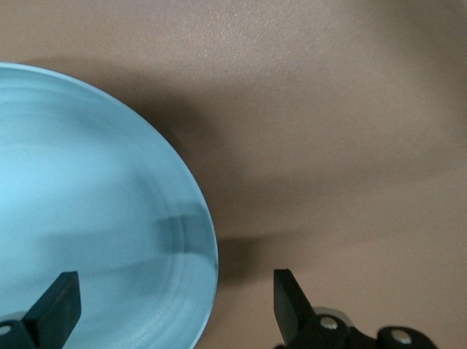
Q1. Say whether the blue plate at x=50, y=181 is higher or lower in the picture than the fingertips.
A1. higher

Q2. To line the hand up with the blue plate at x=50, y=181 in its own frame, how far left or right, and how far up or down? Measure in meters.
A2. left by 0.068 meters, up by 0.044 meters

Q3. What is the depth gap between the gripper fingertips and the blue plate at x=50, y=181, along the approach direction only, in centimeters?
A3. 1.5 centimeters

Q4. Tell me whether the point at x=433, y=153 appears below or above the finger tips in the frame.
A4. above

